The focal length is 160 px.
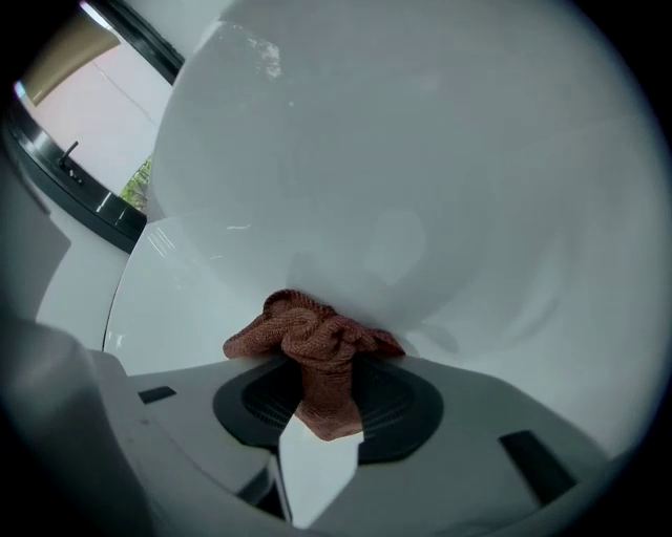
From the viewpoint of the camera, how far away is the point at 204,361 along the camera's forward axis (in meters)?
0.315

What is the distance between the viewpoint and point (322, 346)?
8.1cm

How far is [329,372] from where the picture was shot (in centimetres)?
7.9

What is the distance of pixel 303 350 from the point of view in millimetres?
80

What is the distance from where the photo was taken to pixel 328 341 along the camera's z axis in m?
0.083

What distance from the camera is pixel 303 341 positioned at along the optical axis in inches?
3.31

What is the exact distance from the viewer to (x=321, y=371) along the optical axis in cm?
7.9

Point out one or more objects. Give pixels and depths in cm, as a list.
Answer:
- reddish-brown cloth (306,329): 8.8 cm

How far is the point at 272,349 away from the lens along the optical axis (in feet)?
0.304
